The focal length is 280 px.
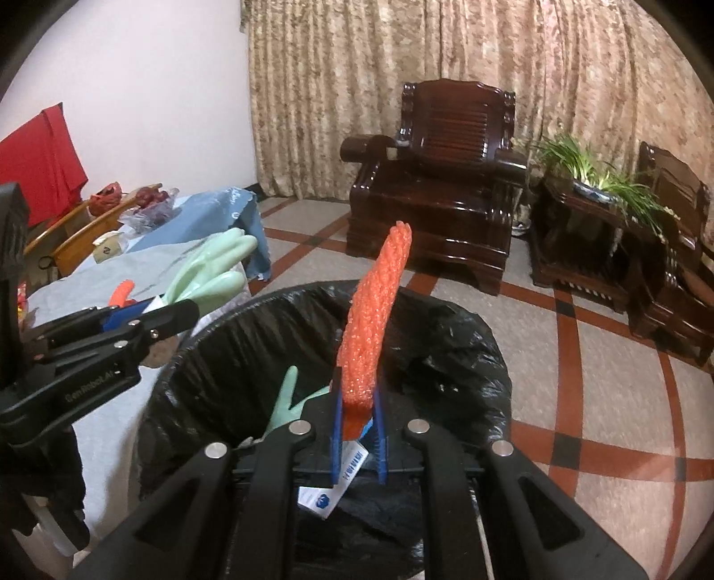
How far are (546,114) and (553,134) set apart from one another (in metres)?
0.135

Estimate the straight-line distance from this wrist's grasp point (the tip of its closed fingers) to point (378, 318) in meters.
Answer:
0.031

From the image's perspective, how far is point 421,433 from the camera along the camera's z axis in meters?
0.076

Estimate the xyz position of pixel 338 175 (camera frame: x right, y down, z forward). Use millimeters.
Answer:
(-159, -1074, 2102)

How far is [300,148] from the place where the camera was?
206.3cm

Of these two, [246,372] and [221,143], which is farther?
[221,143]

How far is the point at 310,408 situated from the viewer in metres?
0.091

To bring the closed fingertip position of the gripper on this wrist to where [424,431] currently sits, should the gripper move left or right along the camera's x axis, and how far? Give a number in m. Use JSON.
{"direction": "right", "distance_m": 0.020}

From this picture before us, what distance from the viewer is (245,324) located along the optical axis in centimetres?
32.2

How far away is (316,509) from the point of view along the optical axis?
0.754ft

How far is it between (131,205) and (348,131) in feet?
5.373

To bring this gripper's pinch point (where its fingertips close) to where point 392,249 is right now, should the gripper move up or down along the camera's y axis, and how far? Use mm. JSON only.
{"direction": "up", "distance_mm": 69}

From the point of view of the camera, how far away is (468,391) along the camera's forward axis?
21.1 cm

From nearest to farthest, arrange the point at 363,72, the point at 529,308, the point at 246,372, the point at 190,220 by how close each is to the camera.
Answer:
the point at 246,372, the point at 190,220, the point at 529,308, the point at 363,72

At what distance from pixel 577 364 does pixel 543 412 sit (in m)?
0.300

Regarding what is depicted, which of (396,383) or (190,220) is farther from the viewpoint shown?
(190,220)

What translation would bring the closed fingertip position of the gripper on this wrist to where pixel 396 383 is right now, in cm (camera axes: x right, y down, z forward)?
(4.8, 6.3, 20.6)

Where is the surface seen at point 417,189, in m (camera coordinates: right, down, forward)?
(0.298, -0.565, 1.244)

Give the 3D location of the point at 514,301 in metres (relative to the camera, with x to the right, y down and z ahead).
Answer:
(0.704, -0.012, 1.089)

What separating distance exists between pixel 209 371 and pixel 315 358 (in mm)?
139

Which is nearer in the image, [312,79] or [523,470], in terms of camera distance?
[523,470]

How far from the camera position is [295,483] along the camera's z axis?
0.064m

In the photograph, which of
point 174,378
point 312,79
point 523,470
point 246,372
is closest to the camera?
point 523,470

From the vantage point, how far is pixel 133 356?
87mm

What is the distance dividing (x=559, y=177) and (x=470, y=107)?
0.653 meters

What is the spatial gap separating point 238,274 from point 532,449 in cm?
83.3

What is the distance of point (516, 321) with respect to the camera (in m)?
0.993
